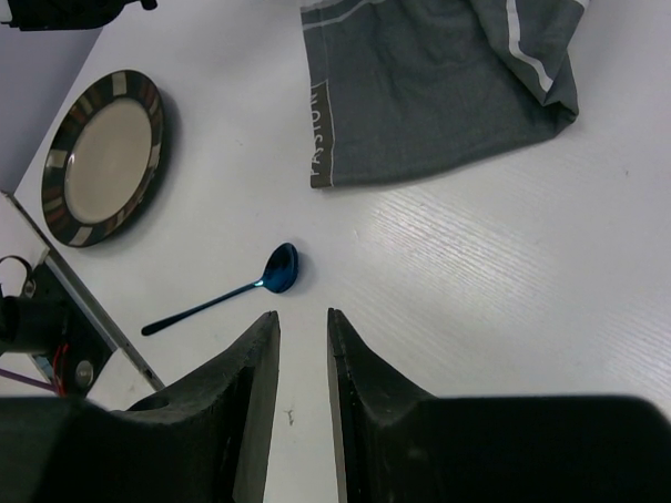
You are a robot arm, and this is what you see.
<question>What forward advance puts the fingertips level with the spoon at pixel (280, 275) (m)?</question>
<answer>0.149 meters.</answer>
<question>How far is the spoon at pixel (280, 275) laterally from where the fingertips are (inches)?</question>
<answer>1.0 inches to the left.</answer>
